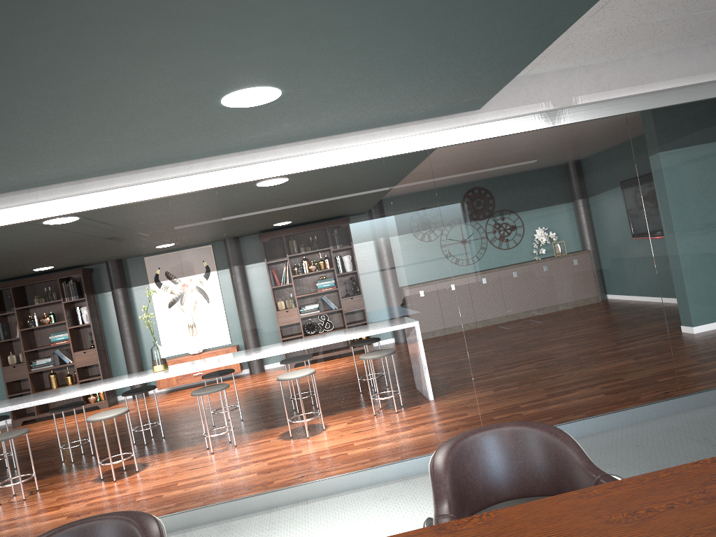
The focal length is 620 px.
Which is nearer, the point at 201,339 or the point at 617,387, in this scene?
the point at 201,339

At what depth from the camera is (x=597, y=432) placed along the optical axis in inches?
148

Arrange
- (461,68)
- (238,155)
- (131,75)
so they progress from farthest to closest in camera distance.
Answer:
(238,155)
(461,68)
(131,75)

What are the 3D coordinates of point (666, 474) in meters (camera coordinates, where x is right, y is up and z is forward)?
(0.67, -0.45, 1.34)

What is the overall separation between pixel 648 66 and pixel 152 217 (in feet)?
13.0

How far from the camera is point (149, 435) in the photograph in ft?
20.6

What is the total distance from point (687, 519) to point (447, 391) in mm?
2579

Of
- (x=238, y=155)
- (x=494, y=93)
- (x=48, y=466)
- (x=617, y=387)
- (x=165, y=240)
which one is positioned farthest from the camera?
(x=165, y=240)

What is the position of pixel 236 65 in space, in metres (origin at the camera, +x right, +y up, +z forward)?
(-0.42, 0.70, 2.12)

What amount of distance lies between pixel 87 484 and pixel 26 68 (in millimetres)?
4000

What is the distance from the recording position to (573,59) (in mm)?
3527

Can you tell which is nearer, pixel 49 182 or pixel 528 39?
pixel 528 39

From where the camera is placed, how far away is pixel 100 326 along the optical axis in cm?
901

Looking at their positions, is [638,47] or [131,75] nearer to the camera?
[131,75]

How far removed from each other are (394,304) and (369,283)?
192 mm

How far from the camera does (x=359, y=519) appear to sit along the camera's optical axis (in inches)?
125

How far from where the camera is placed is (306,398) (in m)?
3.61

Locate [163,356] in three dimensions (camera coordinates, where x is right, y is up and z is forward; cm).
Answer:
(-172, -78, 548)

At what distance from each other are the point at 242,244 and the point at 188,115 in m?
1.11

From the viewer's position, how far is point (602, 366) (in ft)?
12.5

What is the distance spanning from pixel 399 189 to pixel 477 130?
593 mm

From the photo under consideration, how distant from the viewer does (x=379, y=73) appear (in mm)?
2528

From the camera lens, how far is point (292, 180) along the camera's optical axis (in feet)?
11.9
